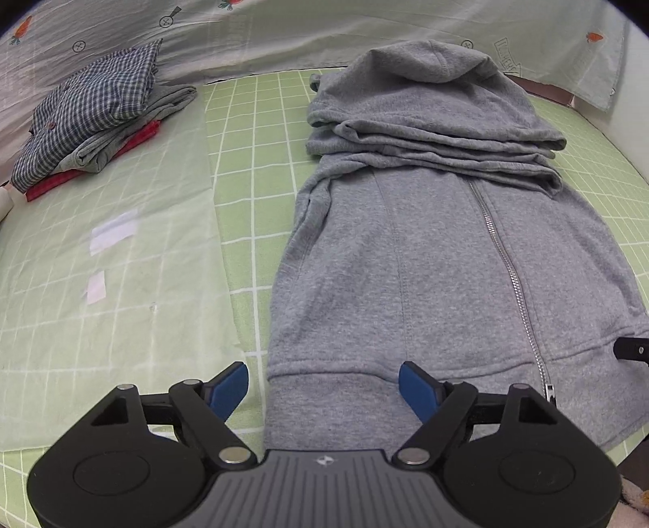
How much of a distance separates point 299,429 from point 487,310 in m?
0.14

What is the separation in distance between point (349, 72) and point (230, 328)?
0.916ft

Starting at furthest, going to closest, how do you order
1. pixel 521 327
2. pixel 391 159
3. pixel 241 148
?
pixel 241 148, pixel 391 159, pixel 521 327

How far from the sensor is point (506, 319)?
0.591ft

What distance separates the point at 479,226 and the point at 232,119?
1.074 ft

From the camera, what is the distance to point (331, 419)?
0.14 m

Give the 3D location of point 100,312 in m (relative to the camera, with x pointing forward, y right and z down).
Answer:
(0.195, -0.179, 0.013)

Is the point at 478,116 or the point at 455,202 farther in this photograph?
the point at 478,116

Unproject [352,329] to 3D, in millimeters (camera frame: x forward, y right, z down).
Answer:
(175, 16, 19)

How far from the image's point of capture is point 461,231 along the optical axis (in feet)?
0.73

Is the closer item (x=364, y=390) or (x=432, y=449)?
(x=432, y=449)

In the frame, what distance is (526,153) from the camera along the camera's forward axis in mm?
261

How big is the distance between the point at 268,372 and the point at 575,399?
0.21 meters

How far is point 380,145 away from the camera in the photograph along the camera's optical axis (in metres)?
0.26

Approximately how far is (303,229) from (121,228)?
0.606ft

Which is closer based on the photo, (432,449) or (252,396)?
(432,449)

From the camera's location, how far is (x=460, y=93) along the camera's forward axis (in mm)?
285

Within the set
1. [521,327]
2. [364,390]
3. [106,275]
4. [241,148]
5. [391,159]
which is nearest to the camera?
[364,390]

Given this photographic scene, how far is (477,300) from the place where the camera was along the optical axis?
18.9cm

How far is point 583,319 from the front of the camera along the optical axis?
0.581ft

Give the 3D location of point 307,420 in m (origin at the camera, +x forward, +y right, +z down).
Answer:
(0.145, -0.009, 0.063)

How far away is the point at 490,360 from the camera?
0.543 ft

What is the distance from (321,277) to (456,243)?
0.371 ft
